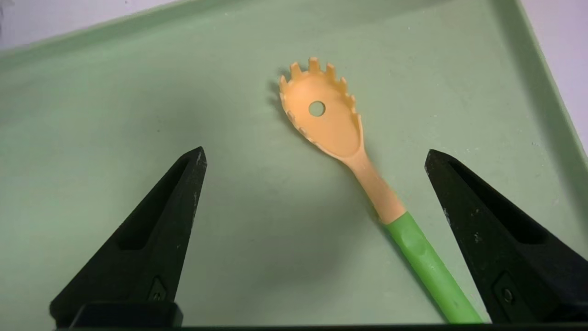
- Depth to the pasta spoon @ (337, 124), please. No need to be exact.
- 17 centimeters
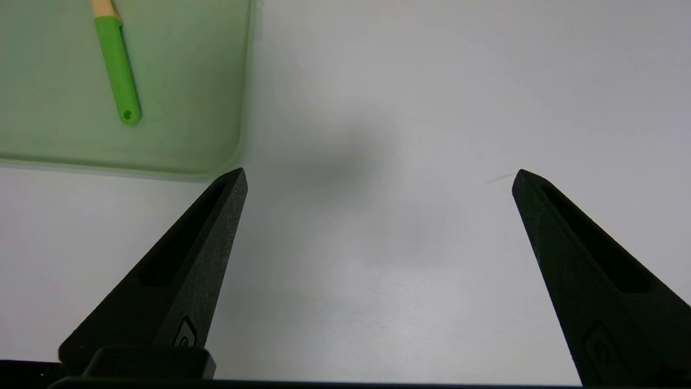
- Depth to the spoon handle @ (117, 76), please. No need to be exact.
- 25 centimeters
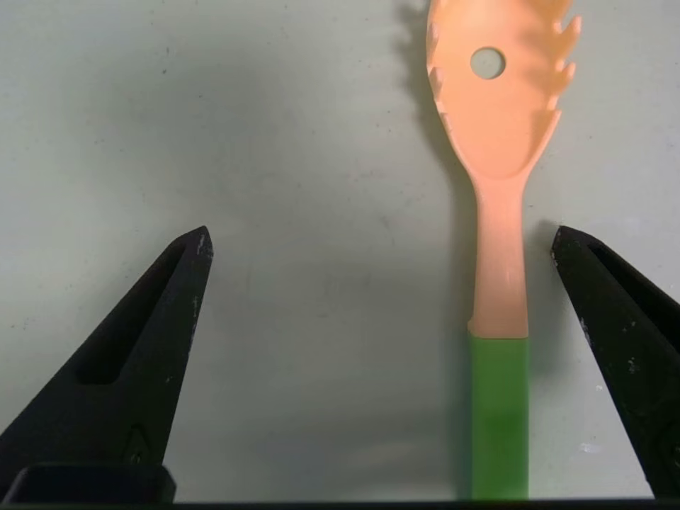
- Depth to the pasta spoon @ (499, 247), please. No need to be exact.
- 12 centimeters
